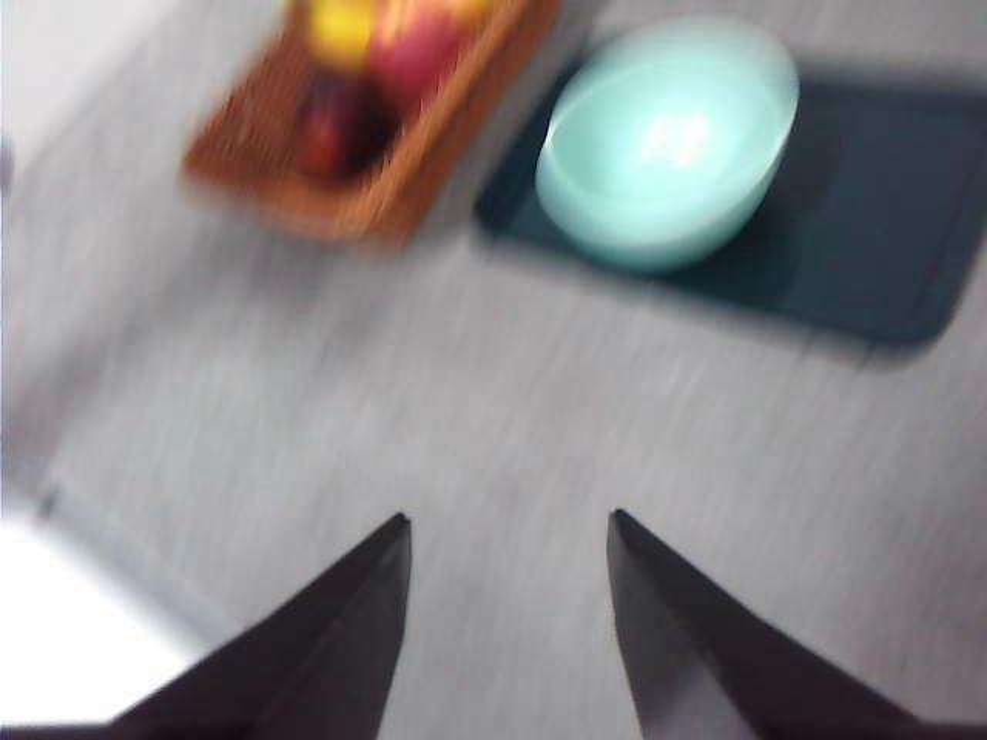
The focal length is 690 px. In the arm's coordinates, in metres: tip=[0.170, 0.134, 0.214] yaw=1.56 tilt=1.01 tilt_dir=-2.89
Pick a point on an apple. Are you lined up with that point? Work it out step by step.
Apple: at (347, 122)
Where the gripper would land if lowered straight down: (698, 701)
Gap right in the picture: about -0.166 m
Gap up in the picture: about 0.348 m
Picture right, in the arm's axes = (cos(yaw), sin(yaw)) = (cos(1.56), sin(1.56)) = (0.011, 1.000)
Picture up, in the arm's axes = (-sin(yaw), cos(yaw)) = (-1.000, 0.011)
Move = gap right * picture right + gap up * picture up = -0.166 * (0.011, 1.000) + 0.348 * (-1.000, 0.011) = (-0.350, -0.162) m
Target = tip + move = (0.170, 0.134) + (-0.350, -0.162) = (-0.180, -0.028) m
Length of the move = sqrt((-0.350)^2 + (-0.162)^2) = 0.386 m
Lined up (within 0.02 m)? 0.386 >= 0.02, so no
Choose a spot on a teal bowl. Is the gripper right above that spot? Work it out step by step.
Teal bowl: at (670, 130)
Where the gripper would land if lowered straight down: (698, 701)
Gap right in the picture: about 0.033 m, after correcting for the viewing angle (in raw pixels, the point is left of the landing spot)
Gap up in the picture: about 0.292 m
Picture right, in the arm's axes = (cos(yaw), sin(yaw)) = (cos(1.56), sin(1.56)) = (0.011, 1.000)
Picture up, in the arm's axes = (-sin(yaw), cos(yaw)) = (-1.000, 0.011)
Move = gap right * picture right + gap up * picture up = 0.033 * (0.011, 1.000) + 0.292 * (-1.000, 0.011) = (-0.292, 0.036) m
Target = tip + move = (0.170, 0.134) + (-0.292, 0.036) = (-0.122, 0.170) m
Length of the move = sqrt((-0.292)^2 + 0.036^2) = 0.294 m
Lined up (within 0.02 m)? 0.294 >= 0.02, so no
